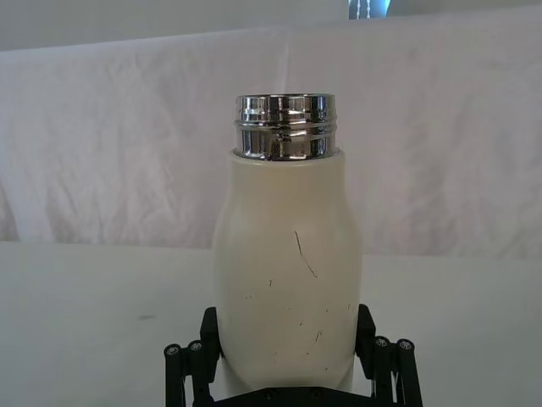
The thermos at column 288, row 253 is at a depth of 0.127 meters.
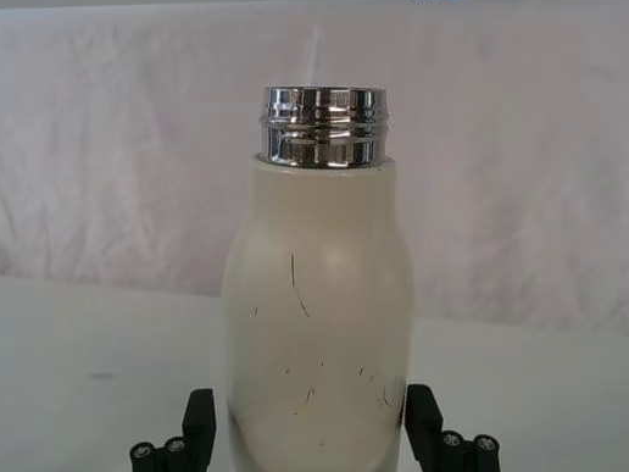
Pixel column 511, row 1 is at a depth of 0.461 meters.
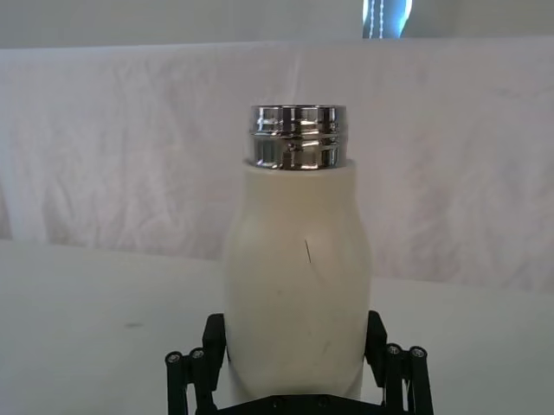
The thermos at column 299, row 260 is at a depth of 0.129 meters.
